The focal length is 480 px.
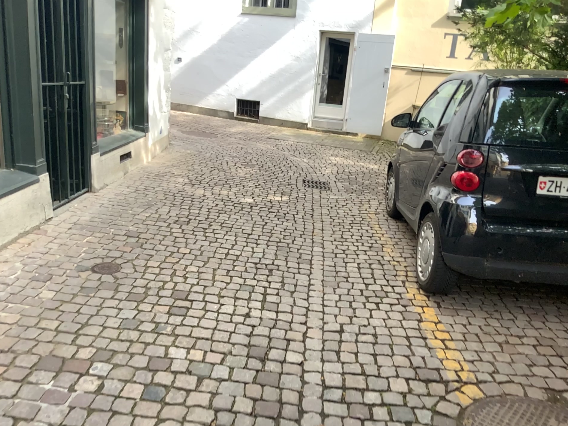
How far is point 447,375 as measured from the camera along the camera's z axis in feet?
7.89

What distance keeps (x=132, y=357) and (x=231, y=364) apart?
476 millimetres

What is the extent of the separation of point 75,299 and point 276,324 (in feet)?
3.81

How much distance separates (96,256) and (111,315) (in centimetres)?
85

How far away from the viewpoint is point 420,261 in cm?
342

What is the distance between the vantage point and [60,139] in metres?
4.13

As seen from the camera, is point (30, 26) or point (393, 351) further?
point (30, 26)

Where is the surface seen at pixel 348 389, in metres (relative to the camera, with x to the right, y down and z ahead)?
(0.30, 0.83, 2.25)

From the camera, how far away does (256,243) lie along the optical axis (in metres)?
4.06

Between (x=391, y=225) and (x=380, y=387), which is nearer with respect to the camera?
(x=380, y=387)

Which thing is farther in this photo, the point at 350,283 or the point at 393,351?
the point at 350,283

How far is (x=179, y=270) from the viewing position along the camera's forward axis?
3322 millimetres

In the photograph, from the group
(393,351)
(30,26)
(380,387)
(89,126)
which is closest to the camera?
(380,387)

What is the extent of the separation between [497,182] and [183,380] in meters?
2.13

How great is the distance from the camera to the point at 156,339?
246 cm

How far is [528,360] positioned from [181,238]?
2605 millimetres

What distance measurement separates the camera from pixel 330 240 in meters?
4.33

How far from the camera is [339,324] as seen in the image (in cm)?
285

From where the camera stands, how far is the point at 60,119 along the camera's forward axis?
4.09 m

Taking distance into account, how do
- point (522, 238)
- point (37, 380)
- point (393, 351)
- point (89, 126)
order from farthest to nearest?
point (89, 126) > point (522, 238) > point (393, 351) > point (37, 380)

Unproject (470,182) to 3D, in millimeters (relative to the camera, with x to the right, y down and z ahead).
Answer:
(1139, -188, 2932)

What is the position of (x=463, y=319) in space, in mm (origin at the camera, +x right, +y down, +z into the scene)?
(1123, 667, 2996)

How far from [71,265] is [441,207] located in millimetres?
2476
